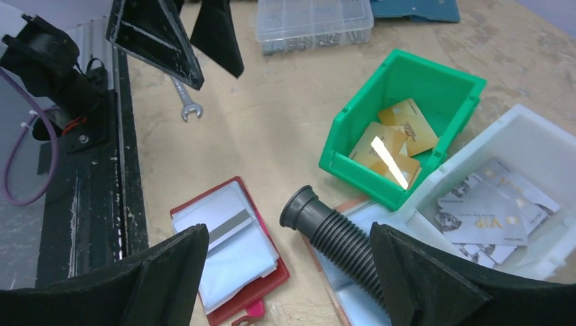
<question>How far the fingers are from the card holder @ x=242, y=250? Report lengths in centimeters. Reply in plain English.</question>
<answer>The gap between the jaw tips and the card holder @ x=242, y=250 is about 21.4 cm.</answer>
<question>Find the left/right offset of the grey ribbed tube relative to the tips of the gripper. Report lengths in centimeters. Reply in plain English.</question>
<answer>Lining my fingers up with the grey ribbed tube takes a sideways move of 4.9 cm to the right.</answer>
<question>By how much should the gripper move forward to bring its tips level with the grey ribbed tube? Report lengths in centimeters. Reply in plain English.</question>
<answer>The along-axis distance from the fingertips to the grey ribbed tube works out to 8.2 cm.</answer>
